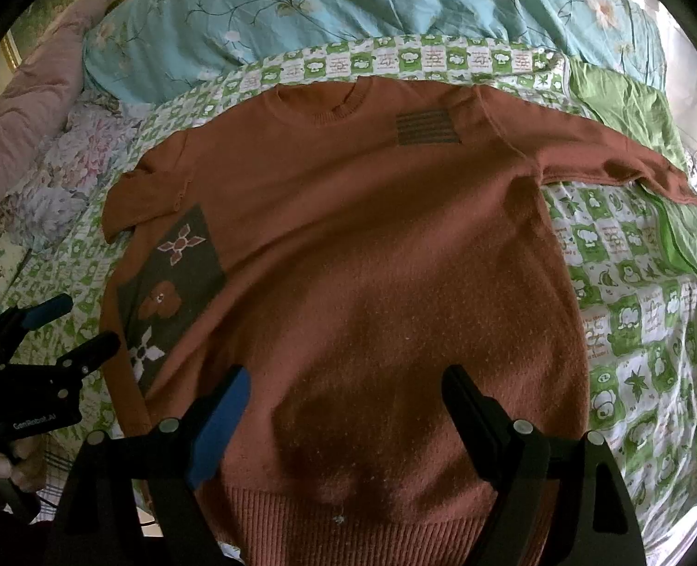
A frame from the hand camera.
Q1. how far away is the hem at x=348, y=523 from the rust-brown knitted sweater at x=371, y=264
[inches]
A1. 6.8

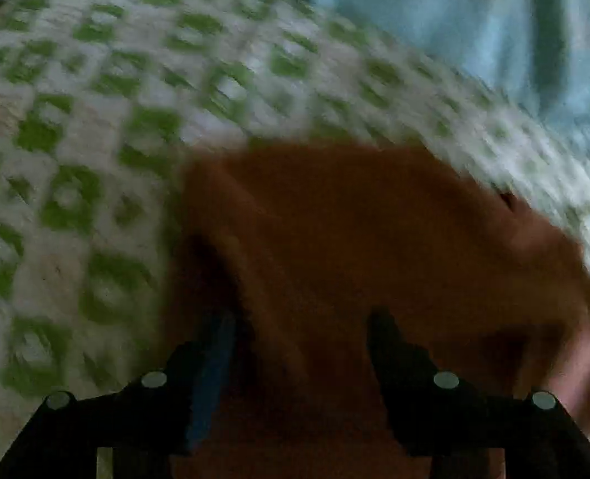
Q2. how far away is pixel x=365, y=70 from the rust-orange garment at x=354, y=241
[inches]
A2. 5.9

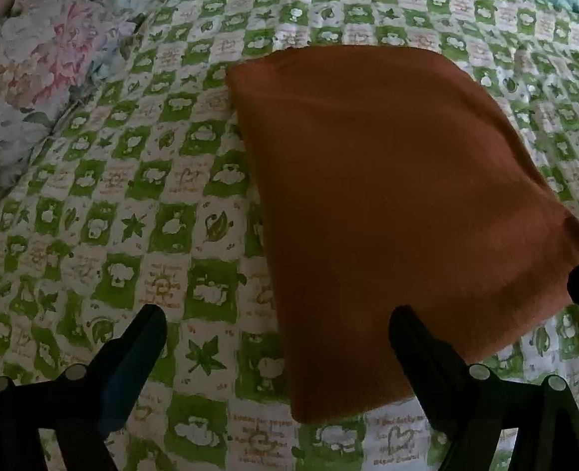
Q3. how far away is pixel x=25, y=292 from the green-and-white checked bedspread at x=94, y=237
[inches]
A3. 3.7

